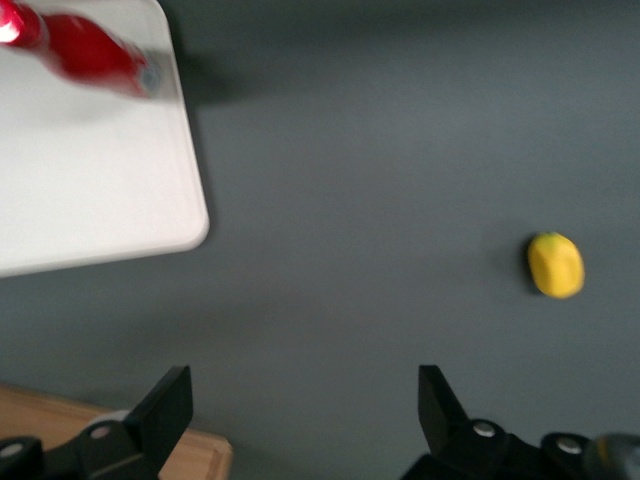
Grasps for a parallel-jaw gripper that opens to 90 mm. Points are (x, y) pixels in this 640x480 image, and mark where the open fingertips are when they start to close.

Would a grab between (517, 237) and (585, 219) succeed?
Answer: No

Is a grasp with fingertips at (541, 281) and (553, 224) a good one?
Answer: No

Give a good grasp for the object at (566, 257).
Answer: [[516, 274], [580, 249]]

